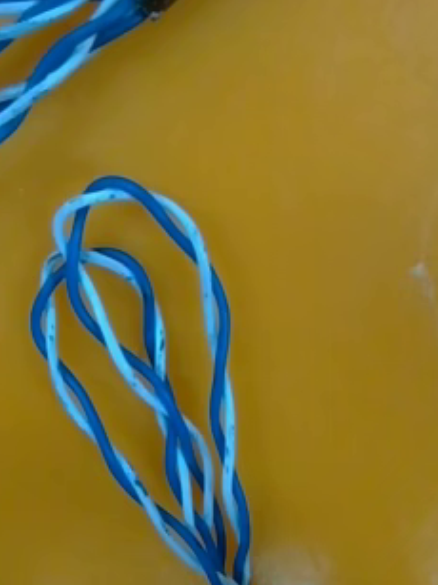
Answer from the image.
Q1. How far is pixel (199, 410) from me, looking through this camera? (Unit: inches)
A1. 3.3 in.

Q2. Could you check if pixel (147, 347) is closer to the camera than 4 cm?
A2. No.

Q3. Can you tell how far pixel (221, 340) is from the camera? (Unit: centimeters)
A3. 8.1 cm.

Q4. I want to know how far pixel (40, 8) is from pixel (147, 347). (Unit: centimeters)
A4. 3.5 cm.

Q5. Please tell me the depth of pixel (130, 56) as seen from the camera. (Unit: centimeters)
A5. 7.3 cm.

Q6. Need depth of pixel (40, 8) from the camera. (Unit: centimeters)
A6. 6.8 cm.

